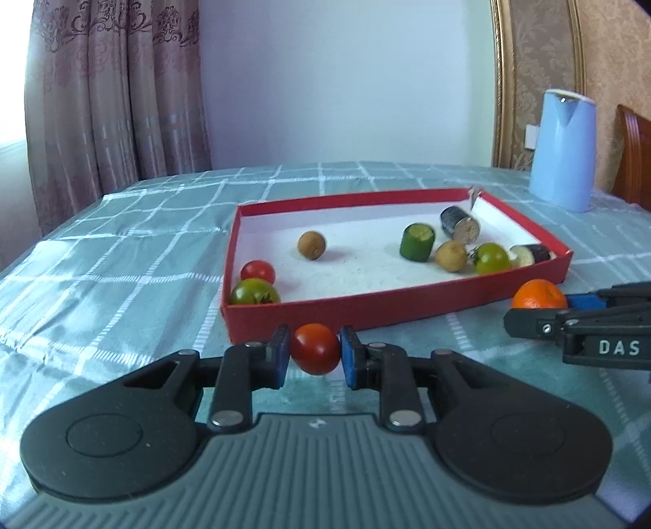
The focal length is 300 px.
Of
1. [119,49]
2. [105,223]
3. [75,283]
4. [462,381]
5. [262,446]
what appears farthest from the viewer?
[119,49]

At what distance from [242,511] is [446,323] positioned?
0.655 feet

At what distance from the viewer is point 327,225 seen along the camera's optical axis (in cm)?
35.4

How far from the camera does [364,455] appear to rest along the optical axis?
50 millimetres

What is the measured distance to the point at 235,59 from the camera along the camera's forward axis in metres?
1.088

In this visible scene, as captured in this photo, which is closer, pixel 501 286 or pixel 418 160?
pixel 501 286

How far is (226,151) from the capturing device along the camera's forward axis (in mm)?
1315

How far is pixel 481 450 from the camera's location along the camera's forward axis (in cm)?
4.4

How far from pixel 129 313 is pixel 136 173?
3.026 feet

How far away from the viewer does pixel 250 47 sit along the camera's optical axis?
105.1 centimetres

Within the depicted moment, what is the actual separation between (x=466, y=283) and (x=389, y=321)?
0.060m

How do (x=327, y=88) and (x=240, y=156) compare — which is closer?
(x=327, y=88)

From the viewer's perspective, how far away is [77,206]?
740 mm

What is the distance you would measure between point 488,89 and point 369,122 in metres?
0.512

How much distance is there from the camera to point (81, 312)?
0.215m

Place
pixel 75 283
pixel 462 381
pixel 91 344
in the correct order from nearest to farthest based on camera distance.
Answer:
pixel 462 381, pixel 91 344, pixel 75 283

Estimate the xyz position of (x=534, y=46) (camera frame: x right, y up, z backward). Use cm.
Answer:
(79.8, 77.5, -68.0)

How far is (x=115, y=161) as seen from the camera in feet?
2.558

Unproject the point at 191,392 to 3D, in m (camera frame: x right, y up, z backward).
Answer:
(-0.037, -0.040, -0.079)

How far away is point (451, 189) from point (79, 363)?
1.480 ft

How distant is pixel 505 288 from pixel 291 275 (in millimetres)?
184

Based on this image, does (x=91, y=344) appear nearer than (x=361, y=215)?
Yes

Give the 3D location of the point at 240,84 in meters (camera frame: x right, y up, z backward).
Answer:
(-0.336, 0.757, -1.145)
